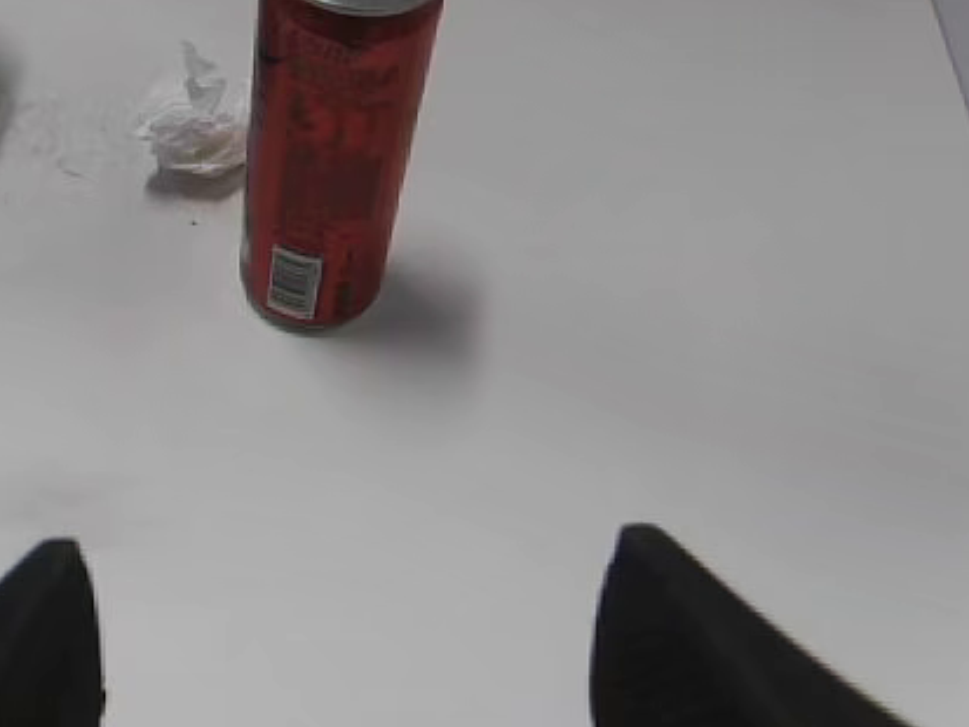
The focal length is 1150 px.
To push the tissue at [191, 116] off the farther of the photo's left and right edges, which side of it do I poke, left or right?
Answer:
Left
For the tissue to come early in a sideways sweep across the picture, which side should the sweep start on, left or right?
Answer:
Left
